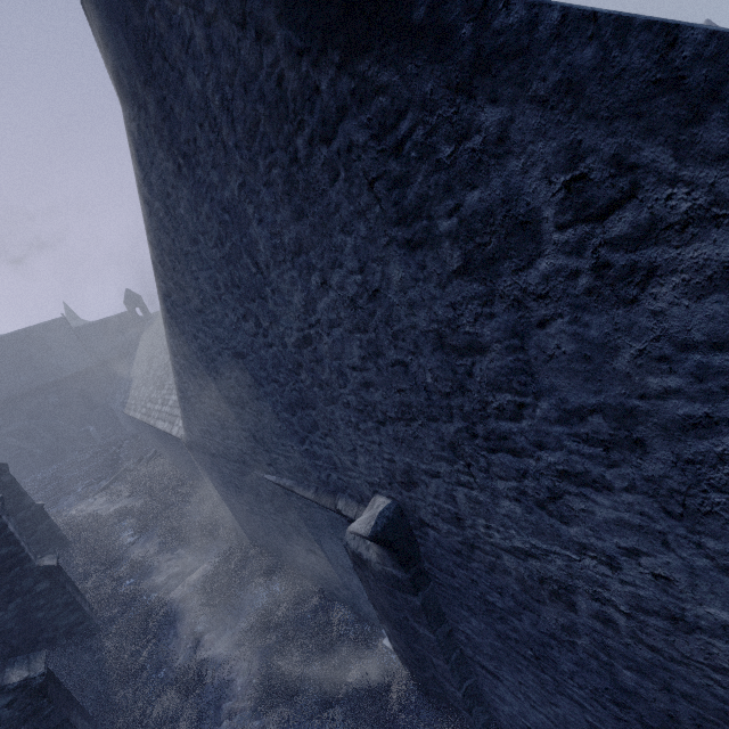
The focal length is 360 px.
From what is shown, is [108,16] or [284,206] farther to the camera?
[108,16]

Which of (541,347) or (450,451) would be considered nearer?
(541,347)

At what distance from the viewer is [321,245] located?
2693 millimetres

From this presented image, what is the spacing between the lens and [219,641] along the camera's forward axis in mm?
7117

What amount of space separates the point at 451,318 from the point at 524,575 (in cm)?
197

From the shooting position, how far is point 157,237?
517 cm

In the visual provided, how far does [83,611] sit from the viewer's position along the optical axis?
8.51 metres

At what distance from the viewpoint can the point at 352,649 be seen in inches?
219

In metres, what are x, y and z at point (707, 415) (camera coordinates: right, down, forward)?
(1.28, 0.19, 1.36)

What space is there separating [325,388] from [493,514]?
1914 mm

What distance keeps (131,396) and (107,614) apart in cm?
1949

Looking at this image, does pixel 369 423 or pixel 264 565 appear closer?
pixel 369 423

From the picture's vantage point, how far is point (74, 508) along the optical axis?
60.6ft

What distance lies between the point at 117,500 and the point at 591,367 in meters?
21.1

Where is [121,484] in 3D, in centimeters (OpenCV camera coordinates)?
(-1303, 644, 1953)

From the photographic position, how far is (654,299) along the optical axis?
52.2 inches

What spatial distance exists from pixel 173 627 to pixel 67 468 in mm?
28094

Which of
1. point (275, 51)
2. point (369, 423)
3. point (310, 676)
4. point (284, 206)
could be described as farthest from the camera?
point (310, 676)

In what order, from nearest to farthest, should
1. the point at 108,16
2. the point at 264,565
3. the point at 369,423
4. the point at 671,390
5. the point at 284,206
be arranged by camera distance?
the point at 671,390 < the point at 284,206 < the point at 369,423 < the point at 108,16 < the point at 264,565

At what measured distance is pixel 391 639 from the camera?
4.91m

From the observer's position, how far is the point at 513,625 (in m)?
3.03

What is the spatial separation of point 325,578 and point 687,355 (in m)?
6.95

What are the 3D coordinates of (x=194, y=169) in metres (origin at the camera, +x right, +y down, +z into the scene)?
(-1.74, -1.99, 3.72)
